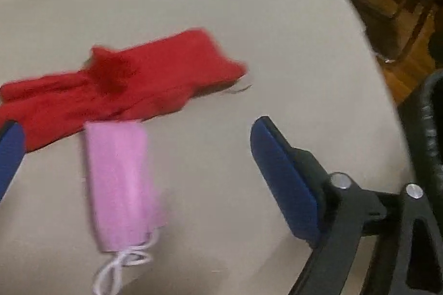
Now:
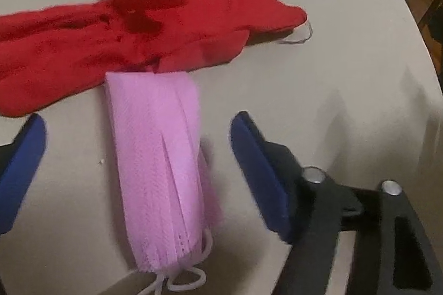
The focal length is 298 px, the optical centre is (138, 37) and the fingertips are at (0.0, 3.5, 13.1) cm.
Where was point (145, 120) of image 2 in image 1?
[109, 152]
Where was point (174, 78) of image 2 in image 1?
[129, 125]
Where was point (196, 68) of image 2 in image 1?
[149, 117]
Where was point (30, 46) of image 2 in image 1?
[32, 104]
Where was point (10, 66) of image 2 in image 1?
[18, 118]
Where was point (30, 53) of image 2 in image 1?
[32, 109]
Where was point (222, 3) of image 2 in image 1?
[173, 65]
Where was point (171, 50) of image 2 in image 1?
[131, 105]
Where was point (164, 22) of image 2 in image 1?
[127, 84]
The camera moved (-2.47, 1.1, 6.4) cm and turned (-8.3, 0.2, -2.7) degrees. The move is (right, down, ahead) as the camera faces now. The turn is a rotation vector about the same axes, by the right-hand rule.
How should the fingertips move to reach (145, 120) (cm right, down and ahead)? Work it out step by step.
In image 1: (109, 152)
Lens distortion: too large to triangulate
Depth by eye ~ 12.1 cm
Right of the camera = (x - centre x) * depth / focal length = (145 - 138) * 12.1 / 298 = 0.3 cm
Down from the camera = (y - centre y) * depth / focal length = (120 - 37) * 12.1 / 298 = 3.4 cm
From the fingertips = (right, down, depth) - fingertips = (0.3, 3.4, 12.1) - (0.0, 3.5, 13.1) = (0.3, -0.1, -1.0) cm
Between the fingers? yes
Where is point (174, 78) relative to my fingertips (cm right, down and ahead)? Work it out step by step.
In image 1: (129, 125)
Lens distortion: small
With the camera's turn undone = (129, 125) rotated by (8.3, -0.2, 2.7) degrees = (125, 79)
Disparity in x = 125 - 174 = -49 px
Pixels from centre = 125 - 138 = -13 px
Depth = (focal length * move right - pixels from centre * move ahead) / disparity = (298 * (-2.47) - (-13) * 6.4) / (-49) = (-736.06 - (-83.2)) / (-49) = -652.86 / (-49) = 13.3 cm
Right of the camera = (x - centre x) * depth / focal length = (174 - 138) * 13.3 / 298 = 1.6 cm
Down from the camera = (y - centre y) * depth / focal length = (78 - 37) * 13.3 / 298 = 1.8 cm
From the fingertips = (right, down, depth) - fingertips = (1.6, 1.8, 13.3) - (0.0, 3.5, 13.1) = (1.6, -1.7, 0.2) cm
Between the fingers? maybe
